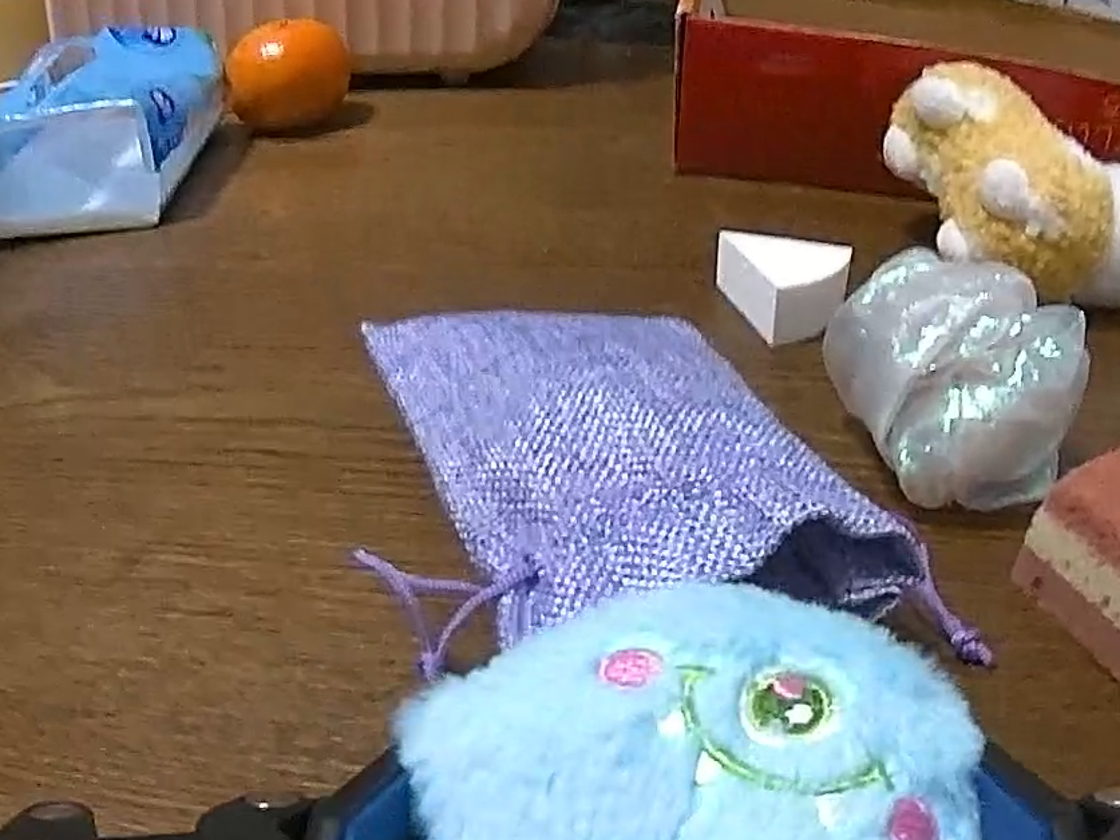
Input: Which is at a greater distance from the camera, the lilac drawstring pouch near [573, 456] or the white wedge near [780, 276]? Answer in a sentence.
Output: Comparing how far the lilac drawstring pouch near [573, 456] and the white wedge near [780, 276] are from the camera, the farther is the white wedge.
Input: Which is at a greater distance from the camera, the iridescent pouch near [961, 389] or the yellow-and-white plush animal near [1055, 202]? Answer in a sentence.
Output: Comparing how far the iridescent pouch near [961, 389] and the yellow-and-white plush animal near [1055, 202] are from the camera, the farther is the yellow-and-white plush animal.
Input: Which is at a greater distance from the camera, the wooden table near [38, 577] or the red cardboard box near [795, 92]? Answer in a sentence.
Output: Comparing how far the wooden table near [38, 577] and the red cardboard box near [795, 92] are from the camera, the farther is the red cardboard box.
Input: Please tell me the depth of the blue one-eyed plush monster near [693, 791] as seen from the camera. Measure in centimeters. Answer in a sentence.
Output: The range from the camera to the blue one-eyed plush monster near [693, 791] is 11.5 centimeters.
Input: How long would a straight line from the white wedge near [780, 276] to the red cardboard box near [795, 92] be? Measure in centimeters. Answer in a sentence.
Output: A straight line from the white wedge near [780, 276] to the red cardboard box near [795, 92] would be 13.5 centimeters long.
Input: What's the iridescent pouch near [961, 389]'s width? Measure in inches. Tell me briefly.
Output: Measured across, the iridescent pouch near [961, 389] comes to 2.5 inches.
